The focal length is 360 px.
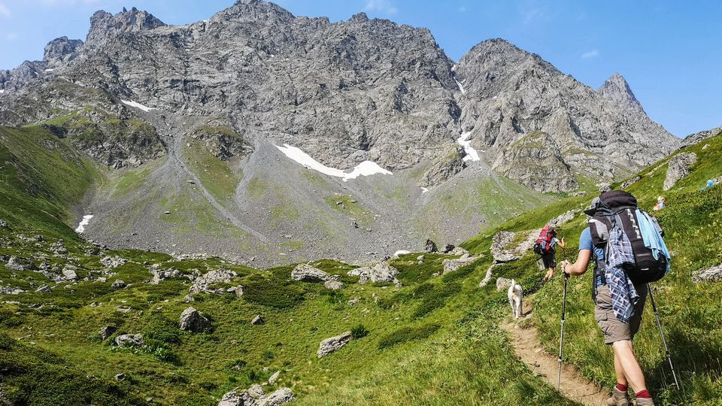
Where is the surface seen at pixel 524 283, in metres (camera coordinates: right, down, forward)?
(8.93, 4.37, 19.61)

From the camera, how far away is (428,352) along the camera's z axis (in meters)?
13.5

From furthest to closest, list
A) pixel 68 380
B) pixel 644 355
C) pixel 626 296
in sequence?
pixel 68 380 > pixel 644 355 > pixel 626 296

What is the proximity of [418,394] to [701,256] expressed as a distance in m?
9.39

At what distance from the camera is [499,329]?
42.6 ft

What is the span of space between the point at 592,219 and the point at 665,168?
68.2 metres

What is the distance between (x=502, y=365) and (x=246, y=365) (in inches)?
897

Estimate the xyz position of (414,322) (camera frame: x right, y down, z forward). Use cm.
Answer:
(356, 794, 2378)

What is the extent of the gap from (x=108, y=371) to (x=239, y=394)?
8.33 metres

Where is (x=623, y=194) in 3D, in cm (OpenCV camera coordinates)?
(494, -16, 676)

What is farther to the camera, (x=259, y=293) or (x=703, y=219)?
(x=259, y=293)

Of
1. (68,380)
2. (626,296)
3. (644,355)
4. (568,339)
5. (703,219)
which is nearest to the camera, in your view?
(626,296)

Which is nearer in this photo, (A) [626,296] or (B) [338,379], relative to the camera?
(A) [626,296]

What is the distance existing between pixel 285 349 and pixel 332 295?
1177cm

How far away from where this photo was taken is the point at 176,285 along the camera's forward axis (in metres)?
52.9

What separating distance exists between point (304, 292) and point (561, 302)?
34962 mm

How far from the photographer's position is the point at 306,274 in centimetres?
4928

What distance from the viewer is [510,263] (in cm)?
2769

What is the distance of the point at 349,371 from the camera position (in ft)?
63.4

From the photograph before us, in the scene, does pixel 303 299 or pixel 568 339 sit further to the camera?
pixel 303 299

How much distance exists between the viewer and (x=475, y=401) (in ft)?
26.0

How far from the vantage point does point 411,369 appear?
11961 mm

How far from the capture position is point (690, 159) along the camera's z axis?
47.5m
